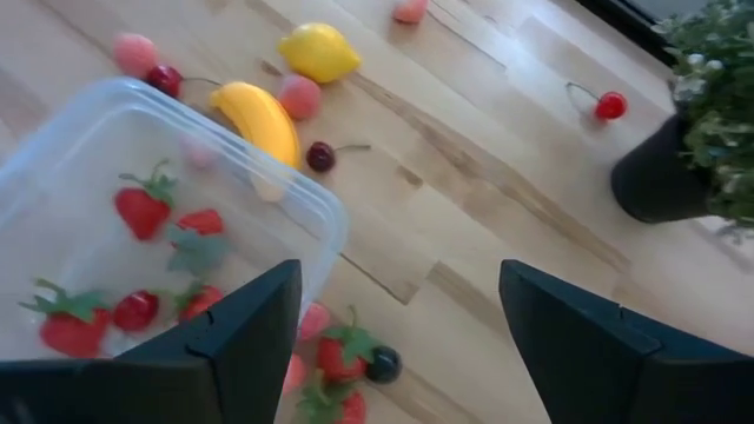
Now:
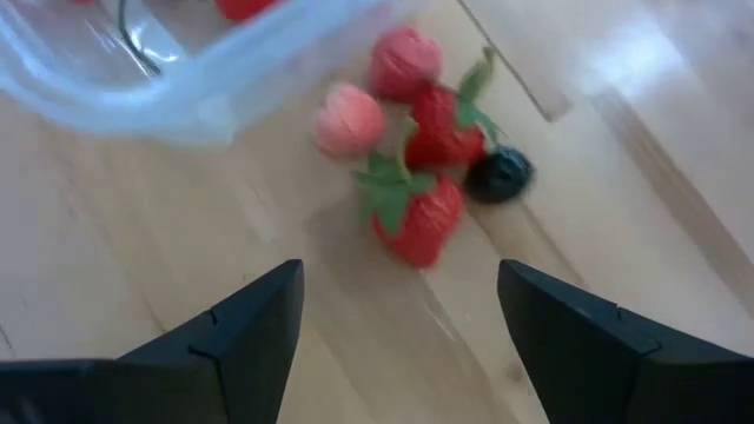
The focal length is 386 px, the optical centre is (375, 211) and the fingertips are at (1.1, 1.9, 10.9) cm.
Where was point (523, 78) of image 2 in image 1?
[380, 281]
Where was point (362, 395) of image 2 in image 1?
out of view
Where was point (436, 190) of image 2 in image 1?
[346, 409]
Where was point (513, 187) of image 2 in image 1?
[392, 374]
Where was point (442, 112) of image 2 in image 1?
[335, 357]
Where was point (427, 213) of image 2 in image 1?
out of view
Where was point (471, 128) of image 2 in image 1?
[355, 360]
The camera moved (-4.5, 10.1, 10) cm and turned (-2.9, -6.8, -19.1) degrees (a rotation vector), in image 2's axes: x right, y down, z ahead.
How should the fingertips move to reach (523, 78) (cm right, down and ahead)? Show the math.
In image 1: (380, 281)
Lens distortion: small
Without the rotation = (380, 281) rotated by (2.9, 6.8, 19.1) degrees = (405, 267)
Parallax in y = 267 - 78 = 189 px
Pixels from centre = 267 - 211 = 56 px
Depth = (focal length × move down - pixels from centre × move ahead) / parallax = (386 × 10.1 - 56 × 10) / 189 = (3898.6 - 560) / 189 = 3338.6 / 189 = 17.7 cm
Right of the camera ≈ 6.9 cm
Down from the camera ≈ -6.2 cm
Offset = (right, down, depth) - fingertips = (6.9, -6.2, 17.7) - (1.1, 1.9, 10.9) = (5.8, -8.1, 6.8) cm
Between the fingers? no
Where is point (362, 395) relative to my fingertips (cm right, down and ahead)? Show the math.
In image 1: out of view, so can't triangulate
Depth by eye ≈ 13.6 cm
Right of the camera = (x - centre x) × depth / focal length = (362 - 375) × 13.6 / 386 = -0.5 cm
Down from the camera = (y - centre y) × depth / focal length = (395 - 211) × 13.6 / 386 = 6.5 cm
Offset = (right, down, depth) - fingertips = (-0.5, 6.5, 13.6) - (1.1, 1.9, 10.9) = (-1.6, 4.6, 2.7) cm
Between the fingers? no
